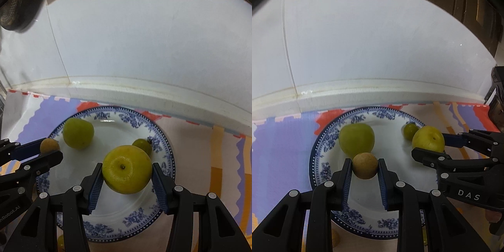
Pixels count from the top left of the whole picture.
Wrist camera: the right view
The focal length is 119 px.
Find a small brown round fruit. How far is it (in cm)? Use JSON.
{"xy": [365, 168], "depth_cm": 10.1}
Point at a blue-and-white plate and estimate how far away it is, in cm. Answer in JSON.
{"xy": [327, 139], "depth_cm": 17.5}
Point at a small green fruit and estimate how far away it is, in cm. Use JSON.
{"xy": [410, 130], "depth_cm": 18.8}
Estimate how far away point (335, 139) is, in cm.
18.0
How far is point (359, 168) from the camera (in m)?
0.10
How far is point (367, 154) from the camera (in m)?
0.11
